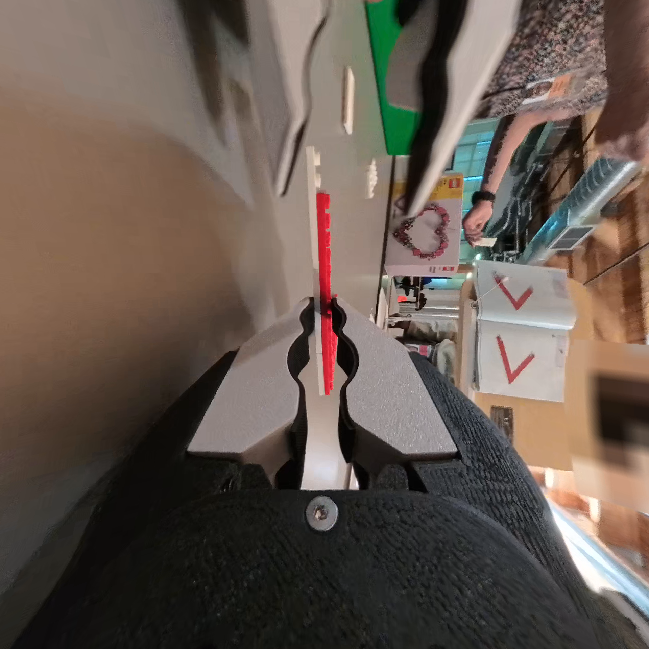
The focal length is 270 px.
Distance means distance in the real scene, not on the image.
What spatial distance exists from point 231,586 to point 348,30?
1.213 feet

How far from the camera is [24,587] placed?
61 mm

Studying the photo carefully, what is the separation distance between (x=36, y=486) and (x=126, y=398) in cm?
2.5

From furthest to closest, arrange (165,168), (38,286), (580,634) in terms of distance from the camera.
1. (165,168)
2. (38,286)
3. (580,634)

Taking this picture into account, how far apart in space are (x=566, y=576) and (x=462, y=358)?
1.564ft

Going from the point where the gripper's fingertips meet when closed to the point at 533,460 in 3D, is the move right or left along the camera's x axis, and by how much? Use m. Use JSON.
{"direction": "right", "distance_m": 0.362}

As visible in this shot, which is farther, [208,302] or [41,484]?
[208,302]

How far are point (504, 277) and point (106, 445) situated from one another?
59.9 cm

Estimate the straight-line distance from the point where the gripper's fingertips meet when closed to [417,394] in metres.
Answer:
0.086

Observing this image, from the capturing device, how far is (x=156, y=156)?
0.083 m

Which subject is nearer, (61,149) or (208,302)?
(61,149)

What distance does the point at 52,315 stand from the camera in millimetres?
63

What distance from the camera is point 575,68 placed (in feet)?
1.765

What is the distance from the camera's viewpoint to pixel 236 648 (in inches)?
1.45

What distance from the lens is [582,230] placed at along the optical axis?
11.550 ft

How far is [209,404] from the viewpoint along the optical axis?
7.7cm

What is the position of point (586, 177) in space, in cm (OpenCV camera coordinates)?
(307.9, -172.3, 319.4)

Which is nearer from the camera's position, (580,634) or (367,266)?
(580,634)

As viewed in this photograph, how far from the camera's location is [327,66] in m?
0.206

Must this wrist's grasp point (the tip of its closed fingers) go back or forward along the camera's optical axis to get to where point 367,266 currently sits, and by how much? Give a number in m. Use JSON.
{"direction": "forward", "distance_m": 0.253}

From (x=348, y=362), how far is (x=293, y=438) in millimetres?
38

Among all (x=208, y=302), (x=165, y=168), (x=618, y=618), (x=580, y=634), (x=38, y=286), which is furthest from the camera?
(x=618, y=618)

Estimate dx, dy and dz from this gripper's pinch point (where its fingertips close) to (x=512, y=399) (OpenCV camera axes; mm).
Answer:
(334, 147, 329)

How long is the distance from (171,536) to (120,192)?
0.273 ft

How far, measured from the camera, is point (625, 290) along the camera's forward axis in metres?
3.668

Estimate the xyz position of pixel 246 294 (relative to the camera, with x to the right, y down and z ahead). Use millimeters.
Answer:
(-38, -14, 132)

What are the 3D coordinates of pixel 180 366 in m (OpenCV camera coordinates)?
(-0.051, 0.015, 0.097)
